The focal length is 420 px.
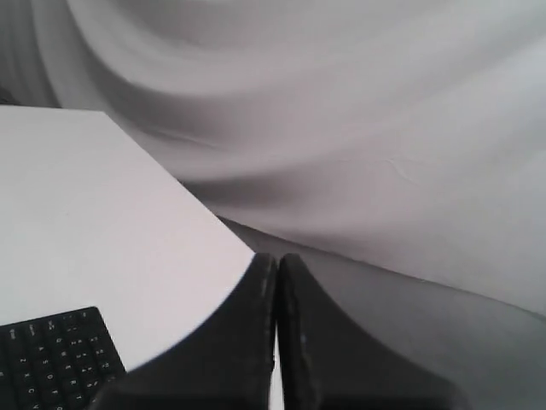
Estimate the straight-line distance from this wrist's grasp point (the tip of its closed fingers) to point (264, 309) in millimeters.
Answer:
37

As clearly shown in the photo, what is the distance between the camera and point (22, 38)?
4.405ft

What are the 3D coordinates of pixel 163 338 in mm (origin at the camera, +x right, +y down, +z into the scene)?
(-142, 197, 552)

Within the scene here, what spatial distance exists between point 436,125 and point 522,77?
153 mm

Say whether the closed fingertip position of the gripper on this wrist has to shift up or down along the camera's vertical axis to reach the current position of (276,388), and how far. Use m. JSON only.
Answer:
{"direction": "down", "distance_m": 0.235}

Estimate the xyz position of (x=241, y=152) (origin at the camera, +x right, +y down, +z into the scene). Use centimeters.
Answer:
(-7.4, -8.5, 102.1)

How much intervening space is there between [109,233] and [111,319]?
7.11 inches

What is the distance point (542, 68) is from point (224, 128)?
2.132 ft

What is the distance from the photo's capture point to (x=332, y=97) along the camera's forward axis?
87.9 cm

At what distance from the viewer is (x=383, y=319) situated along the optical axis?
3.054ft

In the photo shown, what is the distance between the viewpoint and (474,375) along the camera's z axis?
0.822 meters

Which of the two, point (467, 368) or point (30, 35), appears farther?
point (30, 35)

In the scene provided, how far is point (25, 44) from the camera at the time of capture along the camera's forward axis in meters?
1.345

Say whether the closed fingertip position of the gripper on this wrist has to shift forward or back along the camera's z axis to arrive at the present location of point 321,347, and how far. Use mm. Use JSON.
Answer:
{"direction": "back", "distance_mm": 51}

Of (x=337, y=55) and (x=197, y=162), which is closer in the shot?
(x=337, y=55)

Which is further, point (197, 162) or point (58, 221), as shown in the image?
point (197, 162)

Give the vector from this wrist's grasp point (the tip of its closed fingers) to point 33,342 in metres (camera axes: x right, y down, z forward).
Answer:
(-0.260, 0.134, 0.340)

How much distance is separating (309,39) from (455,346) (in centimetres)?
68.6

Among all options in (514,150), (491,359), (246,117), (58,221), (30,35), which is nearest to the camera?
(58,221)

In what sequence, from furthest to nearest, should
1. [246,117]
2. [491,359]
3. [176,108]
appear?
[176,108] → [246,117] → [491,359]

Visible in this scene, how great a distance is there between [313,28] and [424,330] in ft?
2.172

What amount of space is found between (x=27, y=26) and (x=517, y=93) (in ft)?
4.468

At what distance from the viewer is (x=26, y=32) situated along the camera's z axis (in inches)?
52.19

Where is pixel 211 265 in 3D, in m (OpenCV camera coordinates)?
(-0.105, 0.133, 0.722)

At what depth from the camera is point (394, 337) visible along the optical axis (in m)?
0.920

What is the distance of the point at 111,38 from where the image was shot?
113.1 cm

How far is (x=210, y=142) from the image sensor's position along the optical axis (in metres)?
1.060
